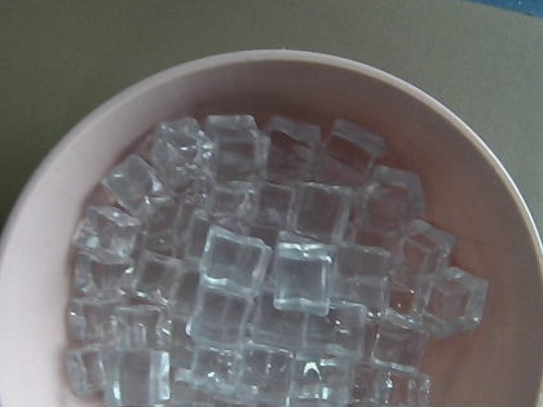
From the camera, how far is the surface at x=14, y=178?
29.3cm
What depth would a depth sensor at the camera report for the surface at x=137, y=202?
24.9cm
Along the viewing direction, how far away is the surface at x=22, y=184?
29.3cm
Looking at this photo, is the surface at x=204, y=330 or the surface at x=217, y=3 farther from where the picture was taken?
The surface at x=217, y=3
